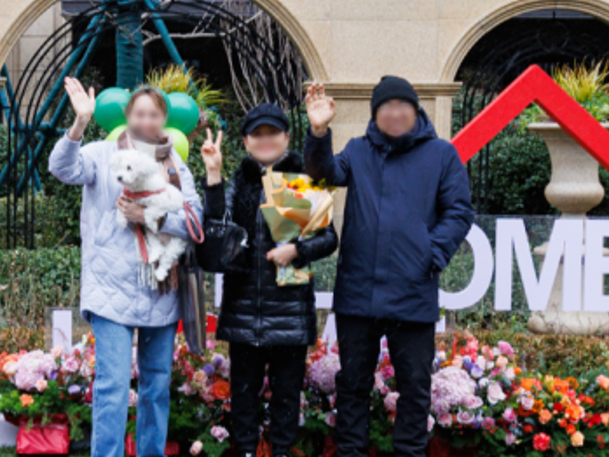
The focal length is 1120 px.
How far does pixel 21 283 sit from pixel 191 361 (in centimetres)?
396

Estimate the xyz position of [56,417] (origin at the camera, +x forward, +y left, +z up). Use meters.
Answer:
(5.54, 1.25, -0.96)

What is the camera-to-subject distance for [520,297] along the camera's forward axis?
6.86 meters

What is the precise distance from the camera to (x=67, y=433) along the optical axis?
18.1ft

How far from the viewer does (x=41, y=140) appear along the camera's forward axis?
11344 mm

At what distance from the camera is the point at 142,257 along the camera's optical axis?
194 inches

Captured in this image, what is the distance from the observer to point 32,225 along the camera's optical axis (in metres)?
10.3

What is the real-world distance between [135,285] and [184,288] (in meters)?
0.25

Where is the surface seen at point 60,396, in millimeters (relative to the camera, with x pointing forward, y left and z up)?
(5518, 1231, -848)

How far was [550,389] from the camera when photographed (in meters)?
5.58

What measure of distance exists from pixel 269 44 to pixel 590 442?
9135 mm

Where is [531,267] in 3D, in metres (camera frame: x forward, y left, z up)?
(6.38, -1.25, -0.22)

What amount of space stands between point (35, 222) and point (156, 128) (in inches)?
275

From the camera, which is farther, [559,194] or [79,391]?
[559,194]

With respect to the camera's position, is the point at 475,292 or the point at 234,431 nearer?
the point at 234,431

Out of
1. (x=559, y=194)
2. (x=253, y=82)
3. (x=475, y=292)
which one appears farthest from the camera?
(x=253, y=82)

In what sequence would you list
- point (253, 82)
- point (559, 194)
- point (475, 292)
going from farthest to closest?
point (253, 82) > point (559, 194) > point (475, 292)

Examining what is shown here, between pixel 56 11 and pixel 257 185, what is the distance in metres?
13.6

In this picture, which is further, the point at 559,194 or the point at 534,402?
the point at 559,194

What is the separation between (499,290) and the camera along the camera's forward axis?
6.40 metres

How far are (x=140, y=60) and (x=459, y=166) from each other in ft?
22.4

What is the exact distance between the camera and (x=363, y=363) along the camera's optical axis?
5131mm

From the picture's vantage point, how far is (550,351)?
7769mm
